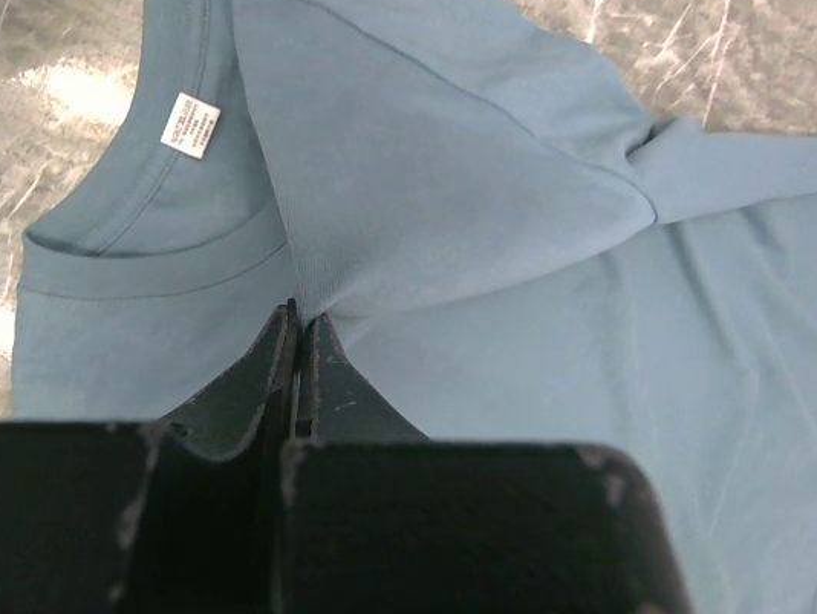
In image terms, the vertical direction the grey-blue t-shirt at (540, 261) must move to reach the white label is up.
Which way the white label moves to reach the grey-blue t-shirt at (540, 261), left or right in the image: right.
